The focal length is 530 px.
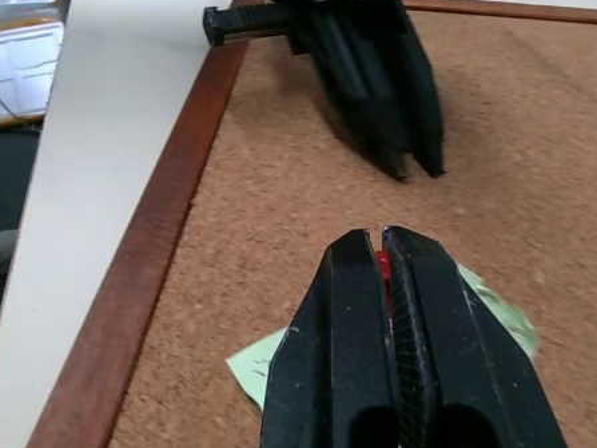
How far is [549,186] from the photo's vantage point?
0.200m

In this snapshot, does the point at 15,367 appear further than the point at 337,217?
No

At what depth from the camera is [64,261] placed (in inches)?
6.91

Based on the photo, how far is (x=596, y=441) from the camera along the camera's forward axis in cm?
13.2

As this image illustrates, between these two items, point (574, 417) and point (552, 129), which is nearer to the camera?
point (574, 417)

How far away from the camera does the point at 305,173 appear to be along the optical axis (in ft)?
0.665

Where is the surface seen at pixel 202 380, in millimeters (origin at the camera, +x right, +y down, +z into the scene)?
(-25, 42, 144)

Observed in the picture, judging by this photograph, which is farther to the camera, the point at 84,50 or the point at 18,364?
the point at 84,50

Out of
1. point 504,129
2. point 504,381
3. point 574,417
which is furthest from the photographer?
point 504,129

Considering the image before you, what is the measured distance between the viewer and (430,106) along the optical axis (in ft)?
0.661

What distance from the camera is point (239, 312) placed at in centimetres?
15.9

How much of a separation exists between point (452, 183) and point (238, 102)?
102 millimetres

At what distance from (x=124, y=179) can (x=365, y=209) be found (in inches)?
3.62

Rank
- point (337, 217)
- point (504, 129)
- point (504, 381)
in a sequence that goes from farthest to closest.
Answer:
point (504, 129), point (337, 217), point (504, 381)

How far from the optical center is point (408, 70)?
204 mm

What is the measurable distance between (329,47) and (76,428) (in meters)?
0.151

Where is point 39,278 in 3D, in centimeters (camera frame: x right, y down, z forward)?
(-8.1, 1.7, 17.0)

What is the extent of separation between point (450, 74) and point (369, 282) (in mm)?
212

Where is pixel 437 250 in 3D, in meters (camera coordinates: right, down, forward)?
(0.022, 0.004, 0.083)

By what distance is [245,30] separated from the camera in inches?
8.09

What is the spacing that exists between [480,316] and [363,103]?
13.7 cm

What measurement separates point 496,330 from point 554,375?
3.59 inches

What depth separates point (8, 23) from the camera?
1.540 m
